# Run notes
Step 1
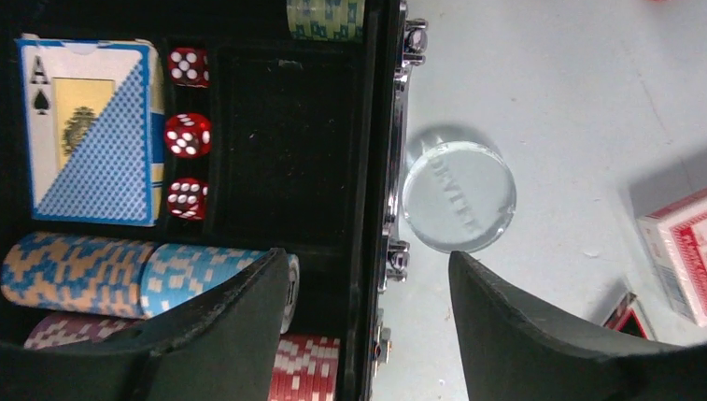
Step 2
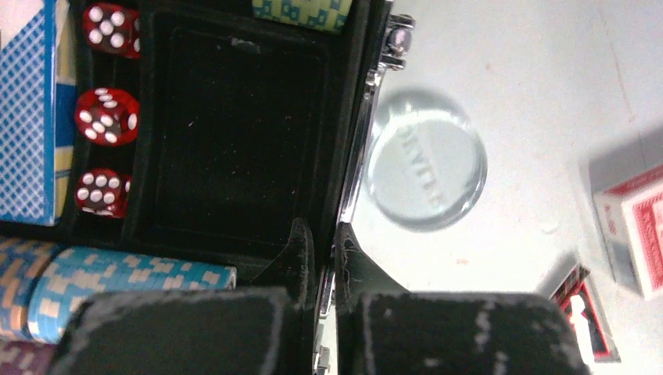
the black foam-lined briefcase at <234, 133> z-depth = 15.3 centimeters.
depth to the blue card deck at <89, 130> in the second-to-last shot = 20.5 centimeters.
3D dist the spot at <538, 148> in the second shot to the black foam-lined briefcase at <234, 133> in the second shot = 16.0 centimeters.
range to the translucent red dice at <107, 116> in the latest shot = 13.7 centimeters.
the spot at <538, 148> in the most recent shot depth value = 18.4 centimeters.
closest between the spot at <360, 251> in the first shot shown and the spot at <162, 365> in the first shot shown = The spot at <162, 365> in the first shot shown.
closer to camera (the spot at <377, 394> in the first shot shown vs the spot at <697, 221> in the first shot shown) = The spot at <697, 221> in the first shot shown.
